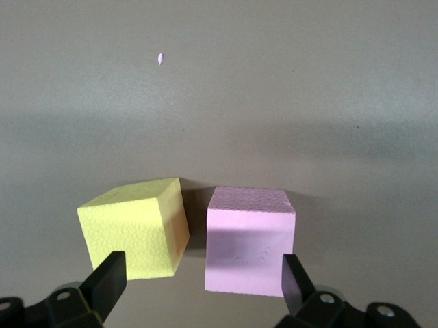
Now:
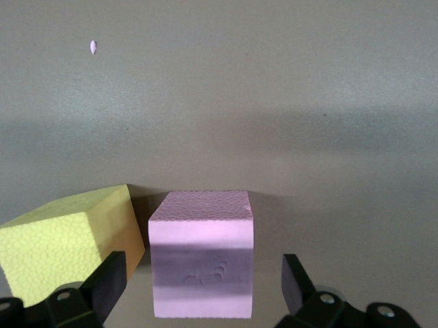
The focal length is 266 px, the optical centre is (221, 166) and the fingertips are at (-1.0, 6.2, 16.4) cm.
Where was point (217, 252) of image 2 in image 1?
[263, 239]
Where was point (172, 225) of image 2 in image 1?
[227, 214]
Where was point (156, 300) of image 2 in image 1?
[207, 276]
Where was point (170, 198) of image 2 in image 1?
[218, 192]
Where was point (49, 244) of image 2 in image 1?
[125, 222]
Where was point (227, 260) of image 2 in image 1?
[271, 246]
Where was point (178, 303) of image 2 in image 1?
[226, 280]
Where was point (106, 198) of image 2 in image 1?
[167, 188]
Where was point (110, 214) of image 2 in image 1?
[170, 202]
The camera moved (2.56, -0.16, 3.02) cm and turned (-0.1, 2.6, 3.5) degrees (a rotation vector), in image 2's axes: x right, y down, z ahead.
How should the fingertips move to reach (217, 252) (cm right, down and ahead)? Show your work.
Same point in image 1: (263, 239)
Lens distortion: small
With the camera's turn undone = (263, 239) rotated by (0.1, -2.6, -3.5) degrees = (255, 236)
Disparity in x = 255 - 217 = 38 px
Pixels from centre = 255 - 221 = 34 px
Depth = (focal length × move right - pixels from centre × move ahead) / disparity = (266 × 2.56 - 34 × 3.02) / 38 = (680.96 - 102.68) / 38 = 578.28 / 38 = 15.2 cm
Right of the camera = (x - centre x) × depth / focal length = (217 - 221) × 15.2 / 266 = -0.2 cm
Down from the camera = (y - centre y) × depth / focal length = (252 - 166) × 15.2 / 266 = 4.9 cm
Offset = (right, down, depth) - fingertips = (-0.2, 4.9, 15.2) - (-1.0, 6.2, 16.4) = (0.8, -1.3, -1.2) cm
Is that point where the fingertips would close? maybe
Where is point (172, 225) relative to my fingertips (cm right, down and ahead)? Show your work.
Same point in image 1: (227, 214)
Lens distortion: small
With the camera's turn undone = (227, 214) rotated by (0.1, -2.6, -3.5) degrees = (218, 213)
Disparity in x = 218 - 172 = 46 px
Pixels from centre = 218 - 221 = -3 px
Depth = (focal length × move right - pixels from centre × move ahead) / disparity = (266 × 2.56 - (-3) × 3.02) / 46 = (680.96 - (-9.06)) / 46 = 690.02 / 46 = 15.0 cm
Right of the camera = (x - centre x) × depth / focal length = (172 - 221) × 15.0 / 266 = -2.8 cm
Down from the camera = (y - centre y) × depth / focal length = (225 - 166) × 15.0 / 266 = 3.3 cm
Offset = (right, down, depth) - fingertips = (-2.8, 3.3, 15.0) - (-1.0, 6.2, 16.4) = (-1.8, -2.9, -1.4) cm
Is that point where the fingertips would close? no
